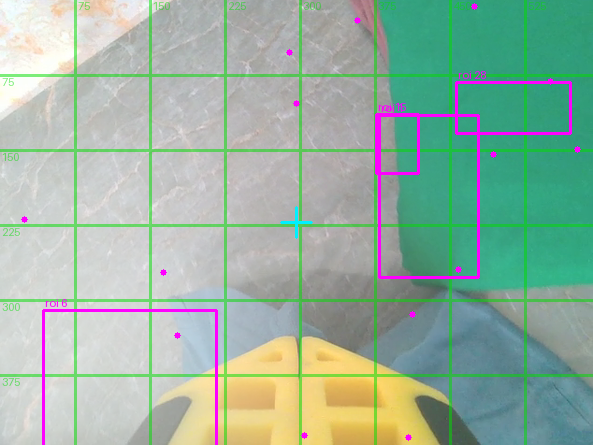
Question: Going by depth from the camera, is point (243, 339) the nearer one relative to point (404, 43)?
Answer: No.

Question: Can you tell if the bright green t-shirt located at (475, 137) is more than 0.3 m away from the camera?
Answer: No.

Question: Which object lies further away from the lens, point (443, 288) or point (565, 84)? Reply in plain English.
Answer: Between point (443, 288) and point (565, 84), the one lying at greater depth is point (443, 288).

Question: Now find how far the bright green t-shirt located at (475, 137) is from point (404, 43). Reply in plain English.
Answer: Between point (404, 43) and the bright green t-shirt located at (475, 137), the distance is 0.056 m.

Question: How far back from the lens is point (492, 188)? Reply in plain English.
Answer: Seen from the camera, point (492, 188) lies at a depth of 0.155 m.

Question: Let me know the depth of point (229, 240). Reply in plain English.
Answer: Seen from the camera, point (229, 240) lies at a depth of 0.251 m.

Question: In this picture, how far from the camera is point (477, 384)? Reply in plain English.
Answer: From the viewpoint of this photo, point (477, 384) is 0.185 m away.

